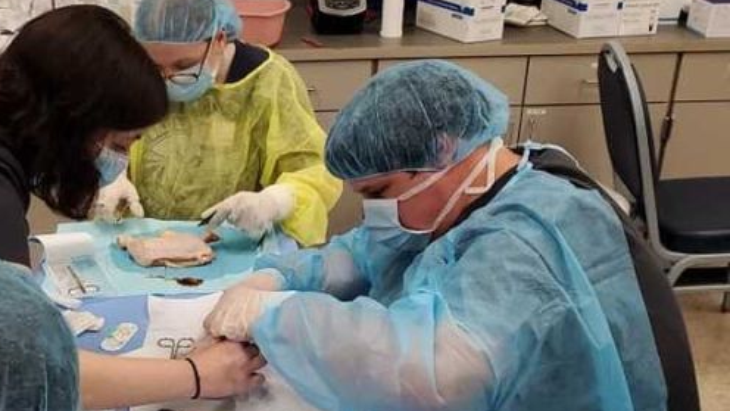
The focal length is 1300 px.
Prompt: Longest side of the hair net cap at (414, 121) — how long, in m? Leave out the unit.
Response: 0.26

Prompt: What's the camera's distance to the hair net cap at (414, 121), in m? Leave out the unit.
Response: 1.80

